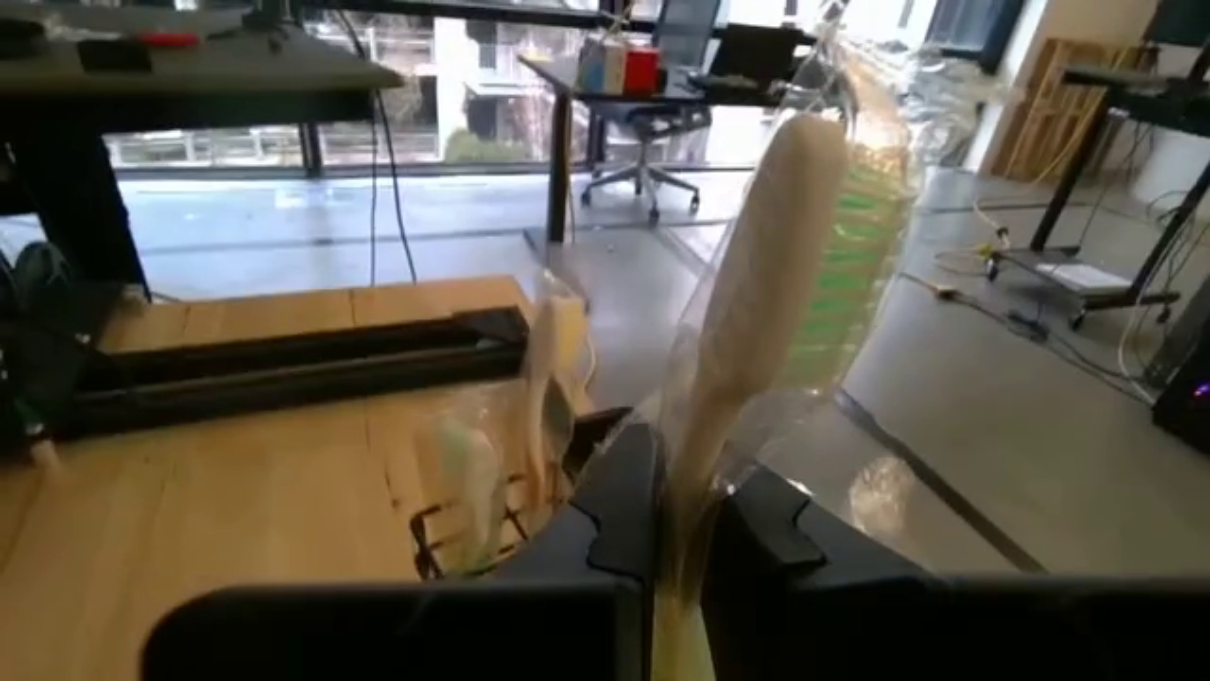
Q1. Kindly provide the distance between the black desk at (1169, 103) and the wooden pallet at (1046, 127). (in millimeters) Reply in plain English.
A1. The estimated distance from the wooden pallet at (1046, 127) to the black desk at (1169, 103) is 2392 mm.

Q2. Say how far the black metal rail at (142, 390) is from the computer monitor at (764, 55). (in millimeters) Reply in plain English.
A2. The straight-line distance between the black metal rail at (142, 390) and the computer monitor at (764, 55) is 2428 mm.

